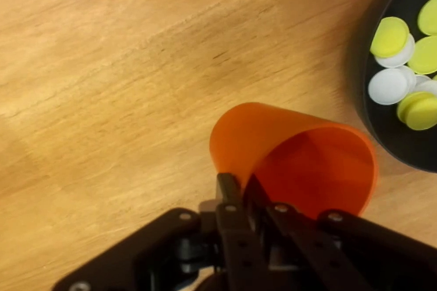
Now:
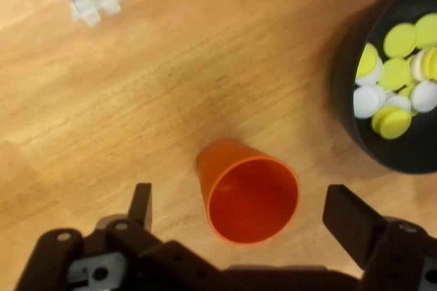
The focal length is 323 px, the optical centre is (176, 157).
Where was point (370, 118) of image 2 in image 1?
[395, 105]
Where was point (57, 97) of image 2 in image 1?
[45, 70]
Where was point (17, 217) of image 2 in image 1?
[10, 189]
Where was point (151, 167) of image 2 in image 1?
[142, 147]
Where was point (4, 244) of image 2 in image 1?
out of view
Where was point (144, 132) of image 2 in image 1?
[135, 110]
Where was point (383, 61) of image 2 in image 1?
[416, 39]
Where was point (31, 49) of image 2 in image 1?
[17, 17]
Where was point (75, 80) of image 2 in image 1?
[63, 52]
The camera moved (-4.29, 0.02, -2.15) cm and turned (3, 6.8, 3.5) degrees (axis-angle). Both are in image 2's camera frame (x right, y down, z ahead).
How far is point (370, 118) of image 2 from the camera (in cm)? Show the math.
In image 1: (395, 105)
Lens distortion: small
Without the rotation = (395, 105) rotated by (-3, -6.8, -3.5) degrees = (339, 114)
Disparity in x = 339 - 370 = -31 px
Pixels from centre = 339 - 176 = 163 px
Depth = (focal length * move right - pixels from centre * move ahead) / disparity = (323 * (-4.29) - 163 * (-2.15)) / (-31) = (-1385.67 - (-350.45)) / (-31) = -1035.22 / (-31) = 33.4 cm
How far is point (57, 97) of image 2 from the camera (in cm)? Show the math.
In image 1: (45, 70)
Lens distortion: small
Without the rotation = (45, 70) rotated by (-3, -6.8, -3.5) degrees = (-5, 93)
Disparity in x = -5 - 57 = -62 px
Pixels from centre = -5 - 176 = -181 px
Depth = (focal length * move right - pixels from centre * move ahead) / disparity = (323 * (-4.29) - (-181) * (-2.15)) / (-62) = (-1385.67 - 389.15) / (-62) = -1774.82 / (-62) = 28.6 cm
